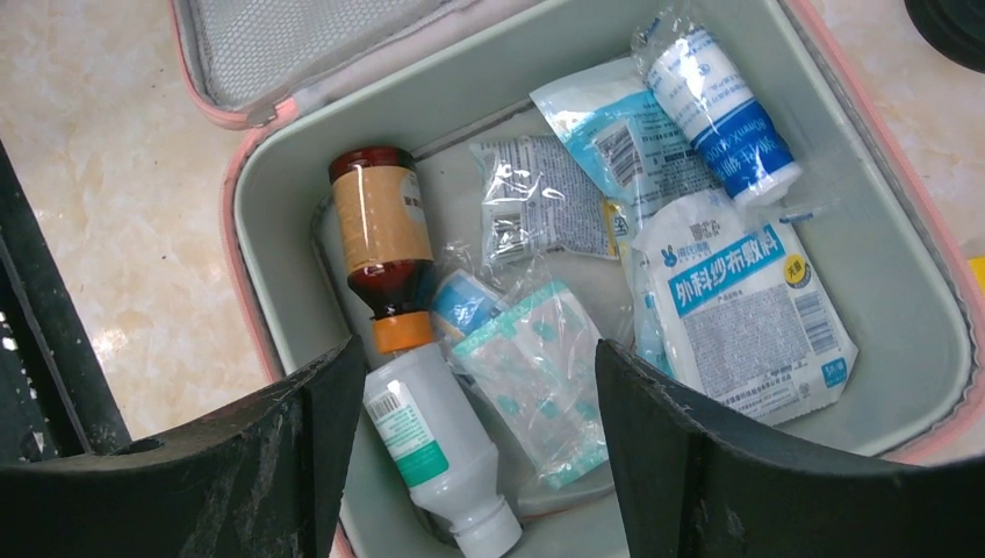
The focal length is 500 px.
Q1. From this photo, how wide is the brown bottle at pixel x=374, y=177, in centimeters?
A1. 4.1 centimeters.

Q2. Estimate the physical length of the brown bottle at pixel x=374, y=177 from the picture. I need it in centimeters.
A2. 10.0 centimeters.

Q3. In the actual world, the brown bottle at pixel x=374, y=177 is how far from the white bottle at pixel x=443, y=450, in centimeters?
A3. 13.2 centimeters.

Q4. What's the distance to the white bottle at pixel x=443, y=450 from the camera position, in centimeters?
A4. 22.5 centimeters.

